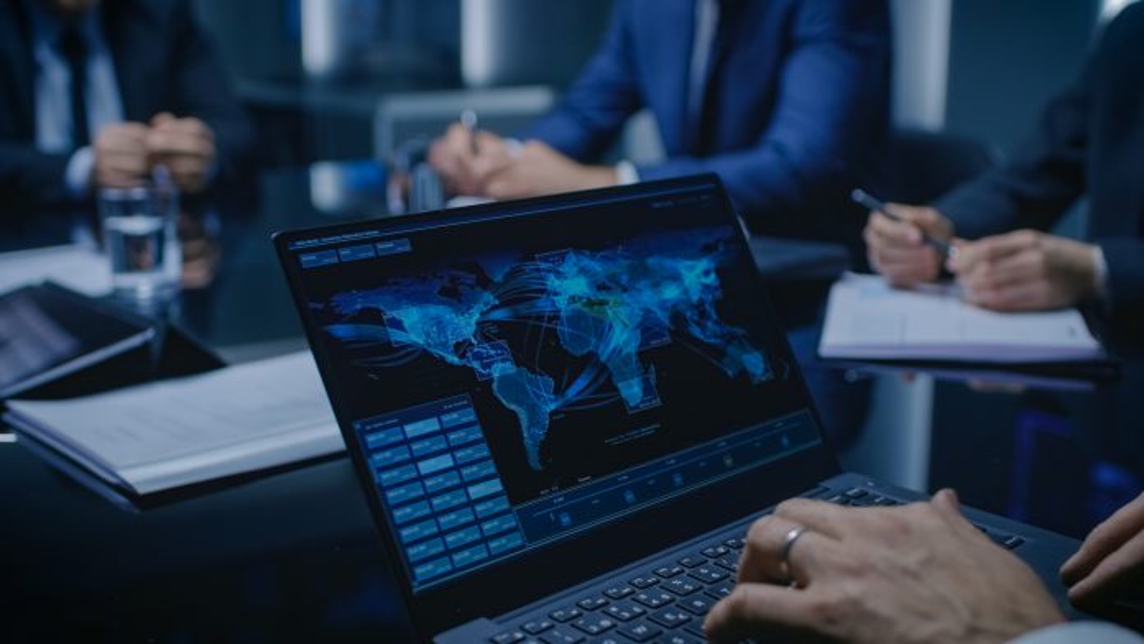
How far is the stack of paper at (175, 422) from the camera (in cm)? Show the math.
Endpoints: (4, 420), (316, 366)
True size ≈ 25.6 cm
Size in the image = √((316 - 4)² + (420 - 366)²) = 317 px
Focal length ≈ 1120 px
Depth = focal length × true size / size in the image = 1120 × 25.6 / 317 = 90.4 cm
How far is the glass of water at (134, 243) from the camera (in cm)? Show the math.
Endpoints: (140, 186), (140, 301)
True size ≈ 15.2 cm
Size in the image = 301 - 186 = 115 px
Depth = focal length × true size / size in the image = 1120 × 15.2 / 115 = 148.0 cm
